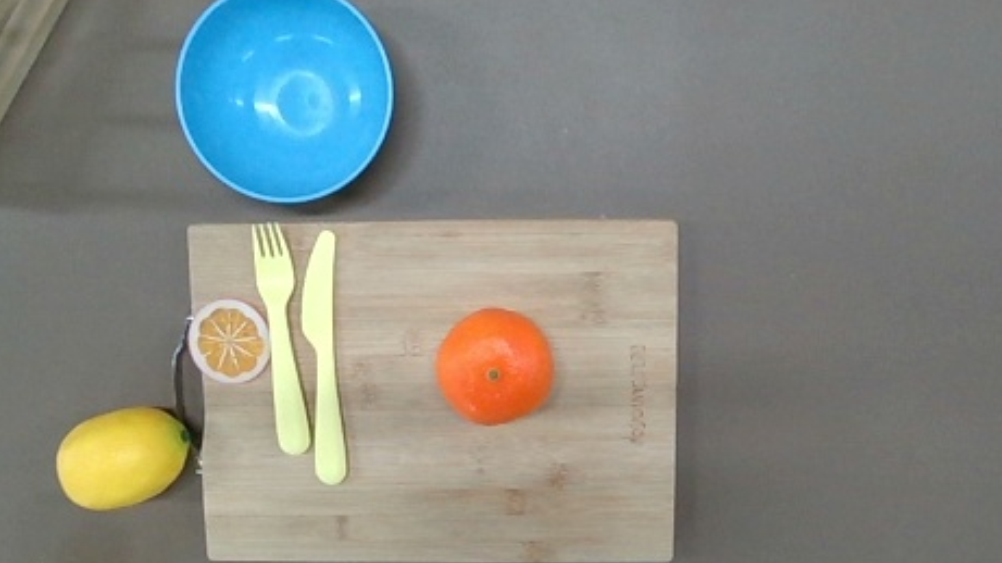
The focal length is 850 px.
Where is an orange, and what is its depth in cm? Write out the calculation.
Location: (494, 357)
Endpoints: (439, 384), (548, 347)
Span in the image = sqrt((548 - 439)^2 + (384 - 347)^2) = 115 px
True span: about 7.2 cm
Depth = focal length * true span / span in the image = 850 * 7.2 / 115 = 53.2 cm
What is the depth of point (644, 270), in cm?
56.1
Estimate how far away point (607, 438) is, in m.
0.576
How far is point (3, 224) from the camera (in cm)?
58.1
